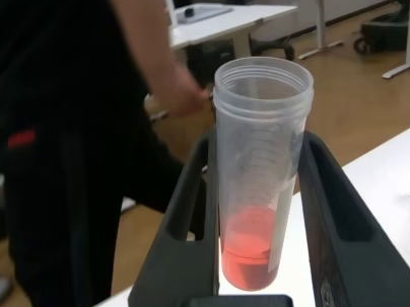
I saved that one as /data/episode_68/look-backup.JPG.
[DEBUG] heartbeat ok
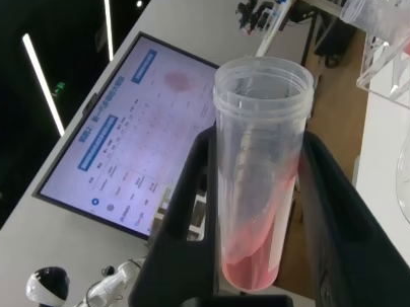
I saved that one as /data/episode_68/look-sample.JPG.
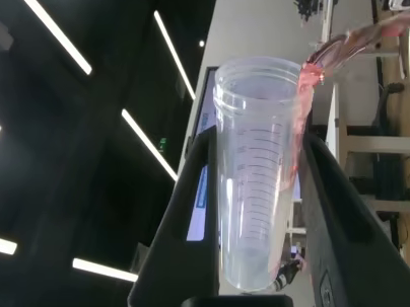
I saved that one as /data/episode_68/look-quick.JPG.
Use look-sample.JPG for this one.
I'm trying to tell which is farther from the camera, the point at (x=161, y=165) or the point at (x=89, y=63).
point at (x=89, y=63)
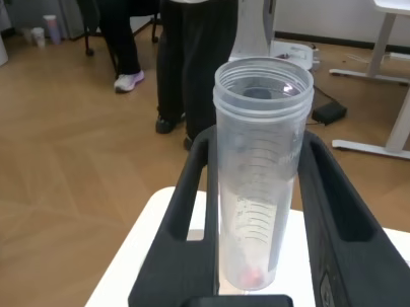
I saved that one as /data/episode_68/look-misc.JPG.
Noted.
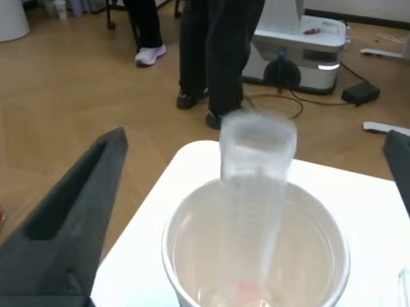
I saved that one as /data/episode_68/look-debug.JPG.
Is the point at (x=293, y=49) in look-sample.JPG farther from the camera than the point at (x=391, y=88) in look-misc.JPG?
Yes
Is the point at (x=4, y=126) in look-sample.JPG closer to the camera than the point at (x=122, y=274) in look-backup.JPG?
No
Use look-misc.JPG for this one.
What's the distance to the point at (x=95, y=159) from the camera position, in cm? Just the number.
159
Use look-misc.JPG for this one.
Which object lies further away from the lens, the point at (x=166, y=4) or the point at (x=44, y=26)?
point at (x=44, y=26)
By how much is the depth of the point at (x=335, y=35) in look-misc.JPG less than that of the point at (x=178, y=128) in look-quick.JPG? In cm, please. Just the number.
427
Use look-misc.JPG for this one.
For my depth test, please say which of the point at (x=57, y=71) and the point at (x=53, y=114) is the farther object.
point at (x=57, y=71)
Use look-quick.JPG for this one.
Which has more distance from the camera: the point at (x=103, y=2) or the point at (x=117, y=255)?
point at (x=117, y=255)
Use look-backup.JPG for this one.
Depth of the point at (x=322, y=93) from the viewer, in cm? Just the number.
231
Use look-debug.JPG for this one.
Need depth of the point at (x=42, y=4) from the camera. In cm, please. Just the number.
281
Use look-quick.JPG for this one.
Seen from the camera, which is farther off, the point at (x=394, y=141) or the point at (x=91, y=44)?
point at (x=91, y=44)
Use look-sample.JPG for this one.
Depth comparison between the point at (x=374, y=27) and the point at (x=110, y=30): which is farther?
point at (x=110, y=30)
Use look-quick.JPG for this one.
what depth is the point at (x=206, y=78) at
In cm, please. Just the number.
392
